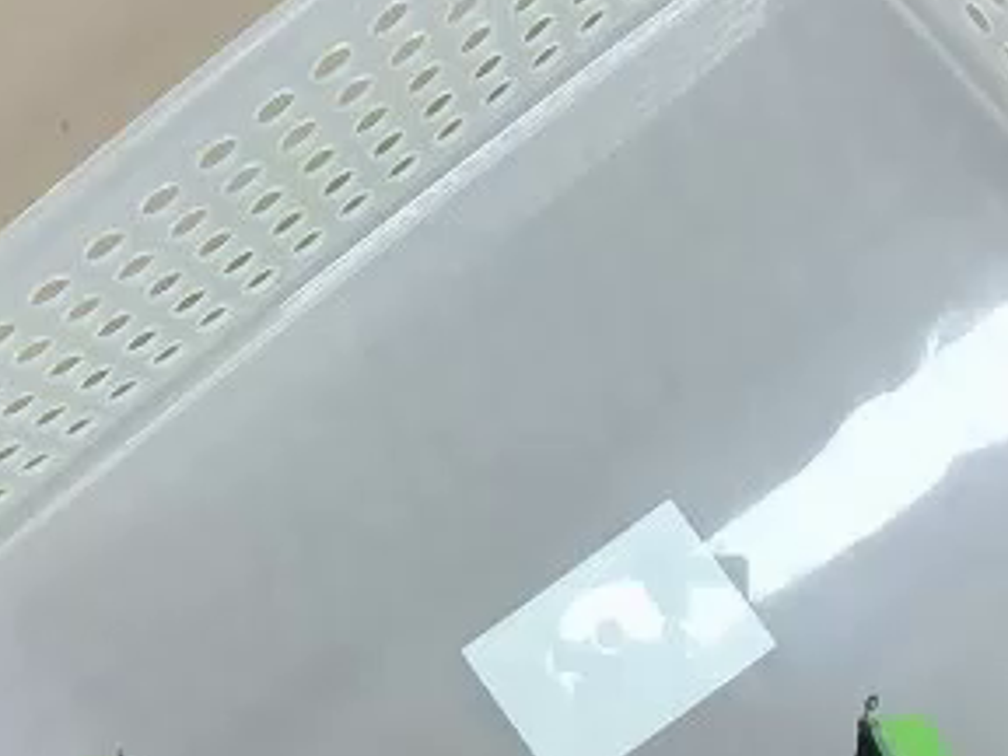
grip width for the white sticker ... 3.5 cm
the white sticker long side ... 5.1 cm
